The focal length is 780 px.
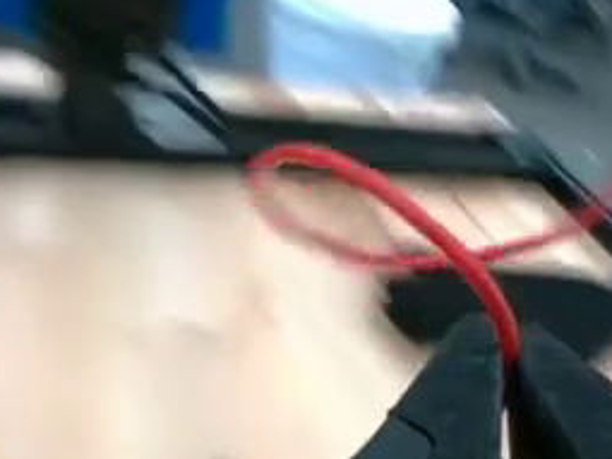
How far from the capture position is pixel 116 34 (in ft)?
1.63

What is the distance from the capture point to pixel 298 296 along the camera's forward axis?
45.4 centimetres

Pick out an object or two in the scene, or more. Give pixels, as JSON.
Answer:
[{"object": "thin red cord", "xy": [378, 222]}]

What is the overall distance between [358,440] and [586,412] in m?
0.30

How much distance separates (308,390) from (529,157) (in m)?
0.36

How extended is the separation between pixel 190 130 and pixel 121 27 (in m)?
0.10

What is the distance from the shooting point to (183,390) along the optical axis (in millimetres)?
374

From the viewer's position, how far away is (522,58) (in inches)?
139.04

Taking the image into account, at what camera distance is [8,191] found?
499 millimetres

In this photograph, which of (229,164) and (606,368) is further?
(229,164)

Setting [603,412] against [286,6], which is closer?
[603,412]

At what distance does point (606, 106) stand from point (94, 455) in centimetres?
346.3

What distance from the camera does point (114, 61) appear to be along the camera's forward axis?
1.687 feet

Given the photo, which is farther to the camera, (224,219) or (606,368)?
(224,219)

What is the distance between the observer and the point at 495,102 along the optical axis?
3173 mm

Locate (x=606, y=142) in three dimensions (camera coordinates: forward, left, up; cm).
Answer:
(300.1, -122.2, 35.2)

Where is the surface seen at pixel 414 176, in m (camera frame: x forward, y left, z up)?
(0.614, -0.088, 0.042)

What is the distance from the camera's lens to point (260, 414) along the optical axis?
1.210ft
